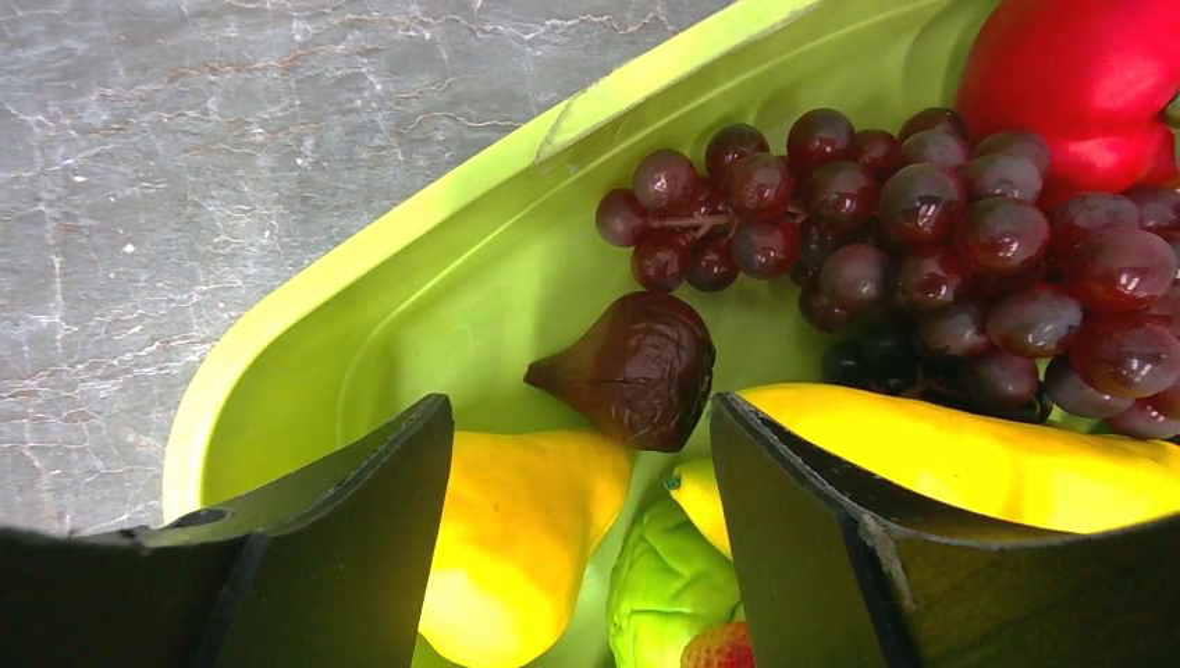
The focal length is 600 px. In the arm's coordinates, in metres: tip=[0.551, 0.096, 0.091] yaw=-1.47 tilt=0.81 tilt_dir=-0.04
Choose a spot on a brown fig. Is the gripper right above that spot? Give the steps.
Brown fig: at (633, 369)
Where the gripper would land: (564, 378)
Offset right in the image ≈ 0.019 m
Offset up in the image ≈ 0.005 m
Image right, in the arm's axes = (cos(yaw), sin(yaw)) = (cos(-1.47), sin(-1.47)) = (0.101, -0.995)
Image up, in the arm's axes = (-sin(yaw), cos(yaw)) = (0.995, 0.101)
Move = offset right · image right + offset up · image up = 0.019 · (0.101, -0.995) + 0.005 · (0.995, 0.101) = (0.007, -0.018) m
Goal = tip + move = (0.551, 0.096) + (0.007, -0.018) = (0.558, 0.078) m
Length of the move = √(0.007² + (-0.018)²) = 0.019 m
Lined up (within 0.02 m)? 0.019 < 0.02, so yes
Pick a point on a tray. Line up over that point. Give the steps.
Tray: at (418, 320)
Where the gripper would land: (564, 378)
Offset right in the image ≈ -0.047 m
Offset up in the image ≈ 0.018 m
Image right, in the arm's axes = (cos(yaw), sin(yaw)) = (cos(-1.47), sin(-1.47)) = (0.101, -0.995)
Image up, in the arm's axes = (-sin(yaw), cos(yaw)) = (0.995, 0.101)
Move = offset right · image right + offset up · image up = -0.047 · (0.101, -0.995) + 0.018 · (0.995, 0.101) = (0.013, 0.049) m
Goal = tip + move = (0.551, 0.096) + (0.013, 0.049) = (0.564, 0.145) m
Length of the move = √(0.013² + 0.049²) = 0.051 m
Already lined up (within 0.02 m)? 0.051 ≥ 0.02, so no
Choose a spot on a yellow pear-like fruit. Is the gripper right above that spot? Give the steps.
Yellow pear-like fruit: at (522, 529)
Where the gripper would land: (564, 378)
Offset right in the image ≈ -0.015 m
Offset up in the image ≈ -0.037 m
Image right, in the arm's axes = (cos(yaw), sin(yaw)) = (cos(-1.47), sin(-1.47)) = (0.101, -0.995)
Image up, in the arm's axes = (-sin(yaw), cos(yaw)) = (0.995, 0.101)
Move = offset right · image right + offset up · image up = -0.015 · (0.101, -0.995) + (-0.037) · (0.995, 0.101) = (-0.038, 0.011) m
Goal = tip + move = (0.551, 0.096) + (-0.038, 0.011) = (0.513, 0.107) m
Length of the move = √((-0.038)² + 0.011²) = 0.040 m
Lined up (within 0.02 m)? 0.040 ≥ 0.02, so no
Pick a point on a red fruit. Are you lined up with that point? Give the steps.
Red fruit: at (1079, 77)
Where the gripper would land: (564, 378)
Offset right in the image ≈ 0.139 m
Offset up in the image ≈ 0.086 m
Image right, in the arm's axes = (cos(yaw), sin(yaw)) = (cos(-1.47), sin(-1.47)) = (0.101, -0.995)
Image up, in the arm's axes = (-sin(yaw), cos(yaw)) = (0.995, 0.101)
Move = offset right · image right + offset up · image up = 0.139 · (0.101, -0.995) + 0.086 · (0.995, 0.101) = (0.100, -0.130) m
Goal = tip + move = (0.551, 0.096) + (0.100, -0.130) = (0.651, -0.034) m
Length of the move = √(0.100² + (-0.130)²) = 0.164 m
Lined up (within 0.02 m)? 0.164 ≥ 0.02, so no
